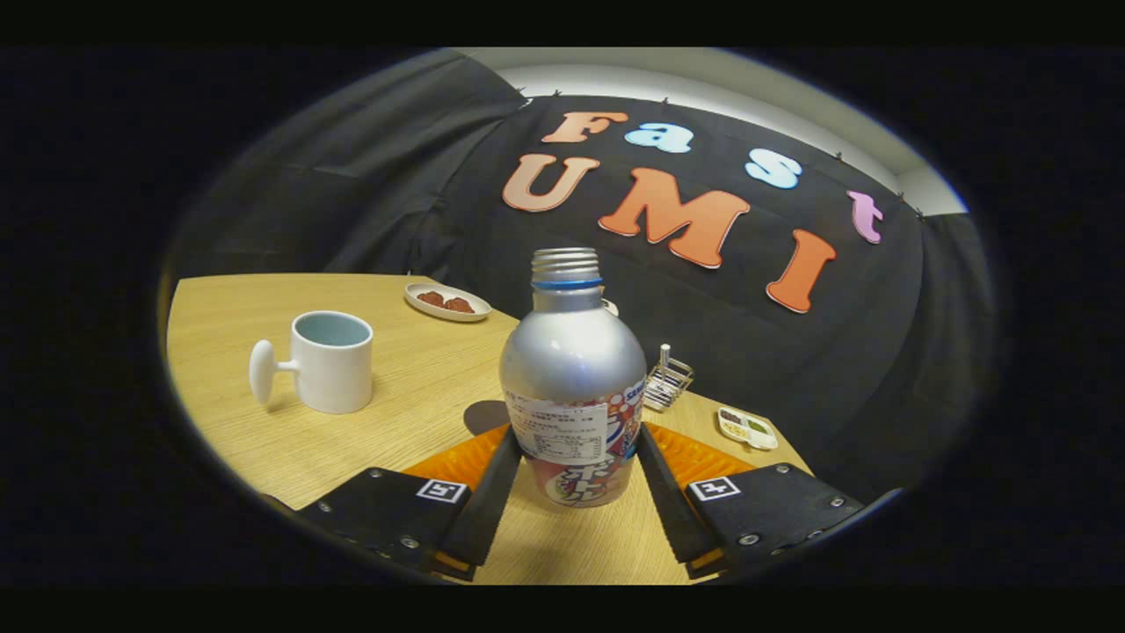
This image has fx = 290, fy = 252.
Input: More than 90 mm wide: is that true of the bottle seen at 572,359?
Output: nope
